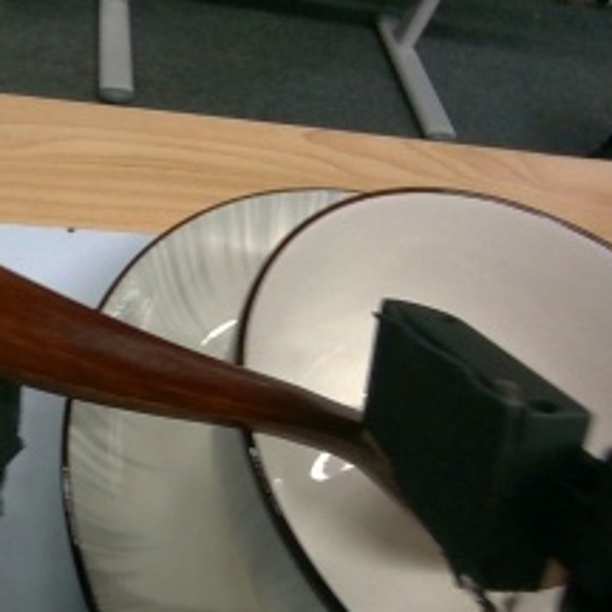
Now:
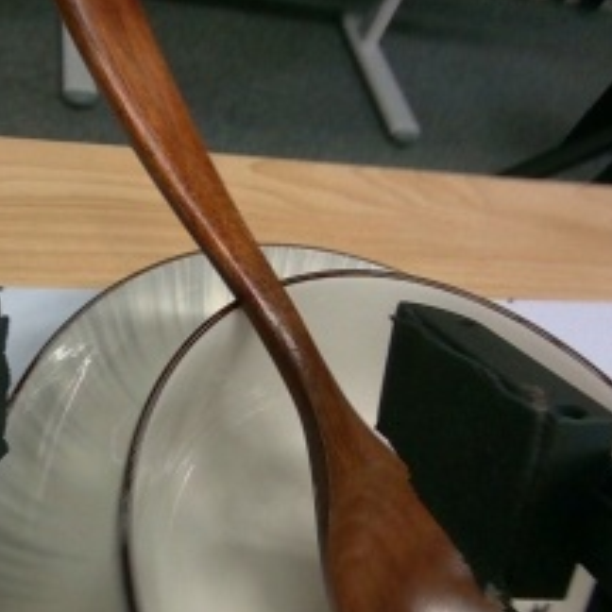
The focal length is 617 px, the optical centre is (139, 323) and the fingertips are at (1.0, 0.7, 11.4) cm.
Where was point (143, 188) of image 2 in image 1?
[199, 151]
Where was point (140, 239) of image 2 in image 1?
[197, 196]
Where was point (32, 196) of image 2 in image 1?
[95, 154]
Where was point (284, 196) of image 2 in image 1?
[336, 164]
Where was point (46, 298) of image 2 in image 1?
[113, 239]
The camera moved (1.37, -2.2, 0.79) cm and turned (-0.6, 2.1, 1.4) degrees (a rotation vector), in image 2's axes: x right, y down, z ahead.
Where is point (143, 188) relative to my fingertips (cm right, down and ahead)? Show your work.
In image 1: (199, 151)
Lens distortion: small
Corrected for the turn = (199, 151) rotated by (0.6, -2.1, -1.4) degrees = (172, 143)
Parallax in y = 143 − 188 = -45 px
Pixels from centre = 143 − 323 = -180 px
Depth = (focal length × move down − pixels from centre × move ahead) ÷ parallax = (617 × (-2.2) − (-180) × 0.79) ÷ (-45) = (-1357.4 − (-142.2)) ÷ (-45) = -1215.2 ÷ (-45) = 27.0 cm
Right of the camera = (x − centre x) × depth ÷ focal length = (143 − 139) × 27.0 ÷ 617 = 0.2 cm
Down from the camera = (y − centre y) × depth ÷ focal length = (188 − 323) × 27.0 ÷ 617 = -5.9 cm
From the fingertips = (right, down, depth) − fingertips = (0.2, -5.9, 27.0) − (1.0, 0.7, 11.4) = (-0.8, -6.6, 15.6) cm
Would closing now pinch that exact spot? no
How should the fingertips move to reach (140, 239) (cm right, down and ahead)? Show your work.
In image 1: (197, 196)
Lens distortion: small
Corrected for the turn = (197, 196) rotated by (0.6, -2.1, -1.4) degrees = (171, 188)
Parallax in y = 188 − 239 = -51 px
Pixels from centre = 188 − 323 = -135 px
Depth = (focal length × move down − pixels from centre × move ahead) ÷ parallax = (617 × (-2.2) − (-135) × 0.79) ÷ (-51) = (-1357.4 − (-106.65)) ÷ (-51) = -1250.75 ÷ (-51) = 24.5 cm
Right of the camera = (x − centre x) × depth ÷ focal length = (140 − 139) × 24.5 ÷ 617 = 0.0 cm
Down from the camera = (y − centre y) × depth ÷ focal length = (239 − 323) × 24.5 ÷ 617 = -3.3 cm
From the fingertips = (right, down, depth) − fingertips = (0.0, -3.3, 24.5) − (1.0, 0.7, 11.4) = (-1.0, -4.0, 13.1) cm
Would closing now pinch that exact spot? no
